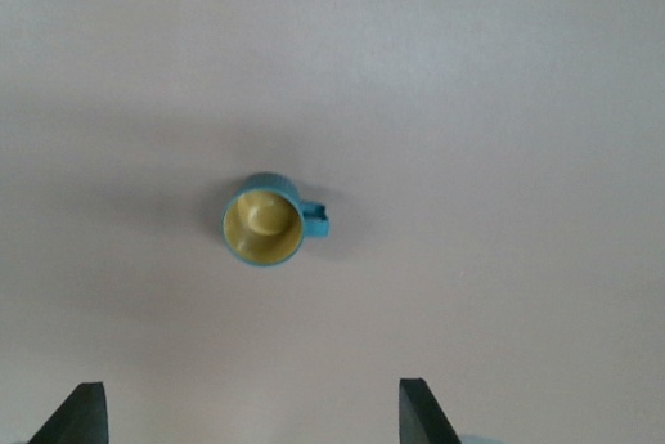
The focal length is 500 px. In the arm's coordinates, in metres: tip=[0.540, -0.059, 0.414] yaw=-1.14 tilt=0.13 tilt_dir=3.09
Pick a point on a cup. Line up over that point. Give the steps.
Cup: at (264, 220)
Going straight down, the gripper lands at: (295, 175)
Offset right in the picture ~ -0.035 m
Offset up in the picture ~ -0.050 m
Picture right, in the arm's axes = (cos(yaw), sin(yaw)) = (cos(-1.14), sin(-1.14)) = (0.418, -0.909)
Picture up, in the arm's axes = (-sin(yaw), cos(yaw)) = (0.909, 0.418)
Move = offset right * picture right + offset up * picture up = -0.035 * (0.418, -0.909) + (-0.050) * (0.909, 0.418) = (-0.060, 0.011) m
Target = tip + move = (0.540, -0.059) + (-0.060, 0.011) = (0.480, -0.048) m
Distance to move = sqrt((-0.060)**2 + 0.011**2) = 0.061 m
Lined up already (within 0.02 m)? 0.061 >= 0.02, so no
